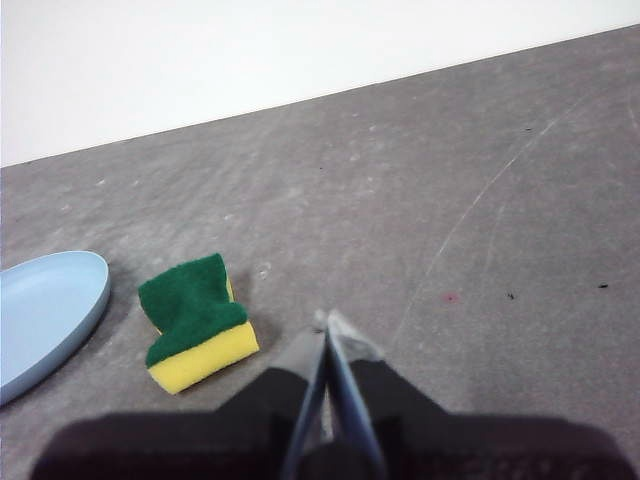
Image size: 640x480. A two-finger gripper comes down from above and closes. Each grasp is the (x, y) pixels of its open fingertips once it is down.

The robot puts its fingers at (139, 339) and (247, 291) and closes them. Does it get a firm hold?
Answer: Yes

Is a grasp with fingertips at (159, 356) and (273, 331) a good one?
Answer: Yes

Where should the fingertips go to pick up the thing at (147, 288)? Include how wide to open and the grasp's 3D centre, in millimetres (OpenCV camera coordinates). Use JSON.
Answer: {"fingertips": [[136, 337], [249, 303]], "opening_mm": 88, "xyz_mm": [-101, 62, 339]}

